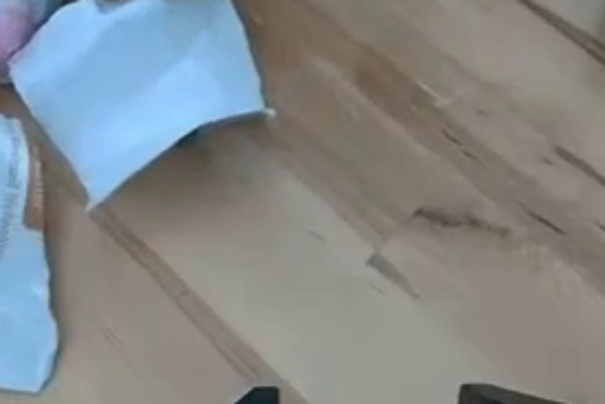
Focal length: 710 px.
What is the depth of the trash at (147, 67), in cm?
23.7
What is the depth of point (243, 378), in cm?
22.0
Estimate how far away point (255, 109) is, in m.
0.207
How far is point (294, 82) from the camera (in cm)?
24.5
